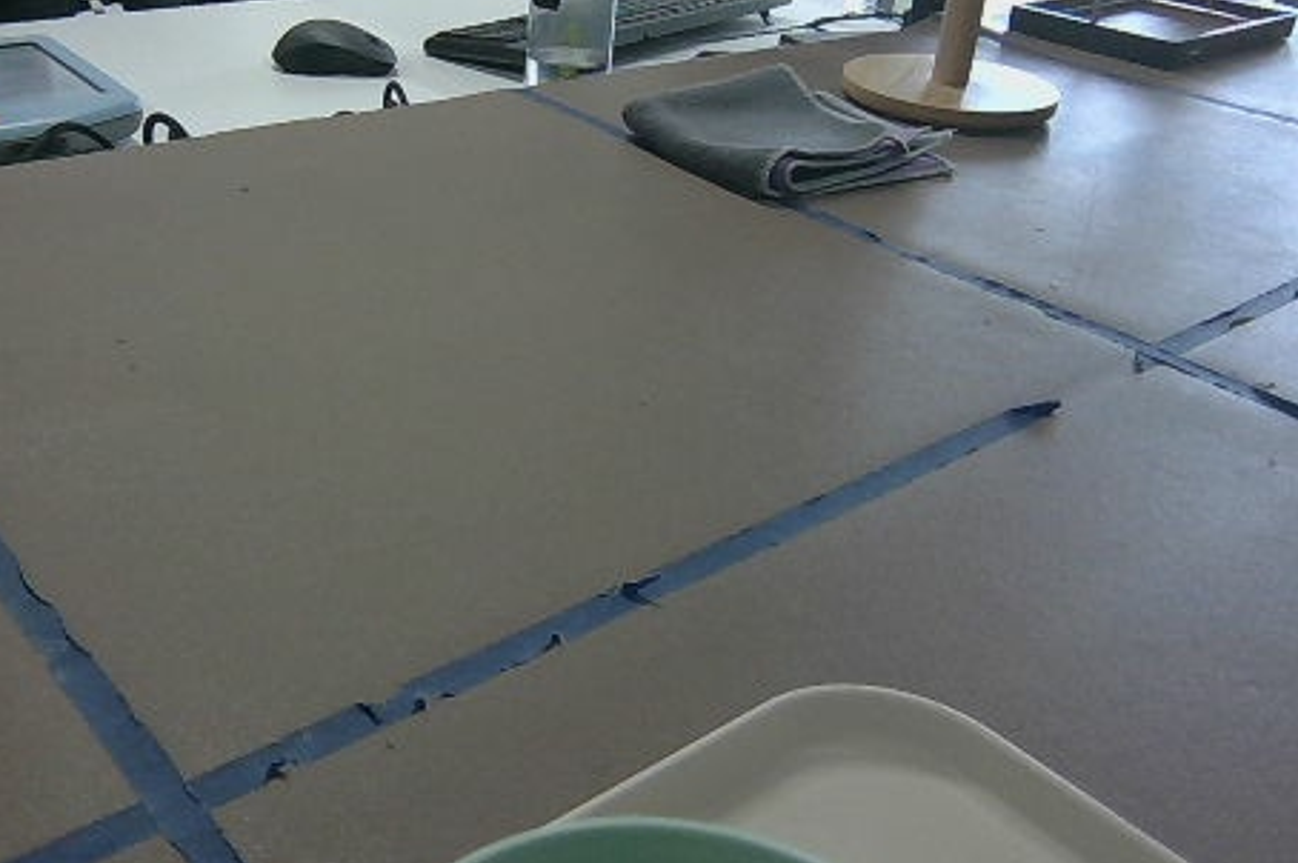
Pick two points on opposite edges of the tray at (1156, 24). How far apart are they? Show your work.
Physical size ≈ 17.1 cm
Edge pixels: (1032, 2), (1263, 45)
Apparent size = √((1263 - 1032)² + (45 - 2)²) = 235 px
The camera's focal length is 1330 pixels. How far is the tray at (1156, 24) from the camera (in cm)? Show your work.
Distance from the camera = focal length × physical size / apparent size = 1330 × 17.1 / 235 = 96.8 cm
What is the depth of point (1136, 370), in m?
0.488
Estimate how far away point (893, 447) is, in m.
0.424
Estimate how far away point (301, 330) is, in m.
0.479
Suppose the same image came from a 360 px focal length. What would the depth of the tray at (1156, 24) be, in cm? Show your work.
Distance from the camera = focal length × physical size / apparent size = 360 × 17.1 / 235 = 26.2 cm
